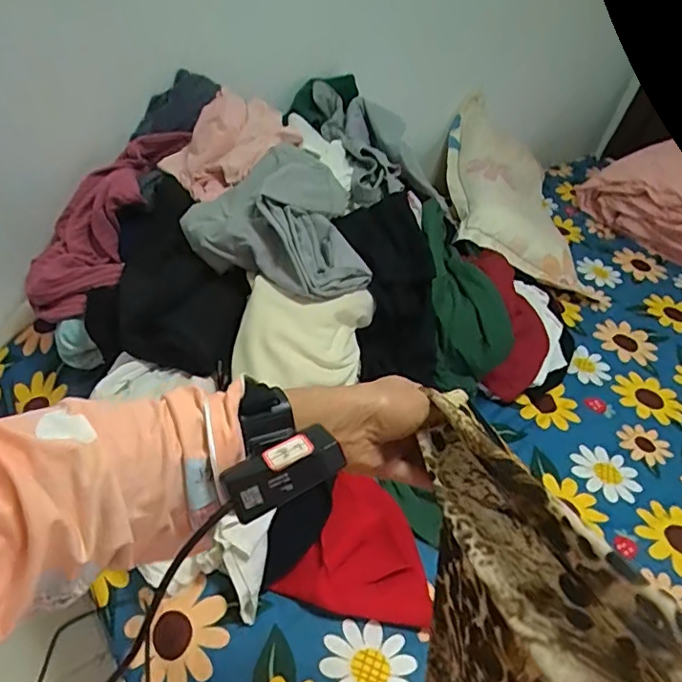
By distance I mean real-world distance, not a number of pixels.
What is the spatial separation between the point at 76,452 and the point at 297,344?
0.601 meters

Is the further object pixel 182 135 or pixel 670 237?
pixel 670 237

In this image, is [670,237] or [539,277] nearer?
[539,277]

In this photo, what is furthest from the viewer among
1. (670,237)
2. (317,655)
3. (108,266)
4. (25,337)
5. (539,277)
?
(670,237)

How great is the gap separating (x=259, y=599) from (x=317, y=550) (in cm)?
11.6

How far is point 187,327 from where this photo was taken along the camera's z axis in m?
0.878

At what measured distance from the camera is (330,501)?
0.858m

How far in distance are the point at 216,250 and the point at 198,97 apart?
18.26 inches

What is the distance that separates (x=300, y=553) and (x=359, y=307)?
40.9cm

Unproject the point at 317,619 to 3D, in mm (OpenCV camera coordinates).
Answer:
(-35, 416, 829)

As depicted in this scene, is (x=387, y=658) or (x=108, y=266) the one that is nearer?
(x=387, y=658)

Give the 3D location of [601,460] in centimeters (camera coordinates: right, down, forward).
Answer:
(53.9, 24.8, 114.6)

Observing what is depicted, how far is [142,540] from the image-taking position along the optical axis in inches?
12.89

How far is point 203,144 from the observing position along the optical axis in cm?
103.6

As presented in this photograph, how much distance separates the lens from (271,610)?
0.831 metres

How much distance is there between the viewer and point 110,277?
1.010 metres

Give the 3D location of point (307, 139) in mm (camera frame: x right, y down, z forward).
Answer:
(-67, -396, 1090)

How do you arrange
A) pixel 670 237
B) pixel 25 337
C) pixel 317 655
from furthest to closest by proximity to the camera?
pixel 670 237 → pixel 25 337 → pixel 317 655

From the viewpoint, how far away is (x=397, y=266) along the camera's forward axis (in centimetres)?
106.9

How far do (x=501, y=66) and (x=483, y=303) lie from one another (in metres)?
1.163

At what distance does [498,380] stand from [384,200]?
476 millimetres

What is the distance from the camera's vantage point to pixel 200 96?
1161 mm

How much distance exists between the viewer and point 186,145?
106.9 cm
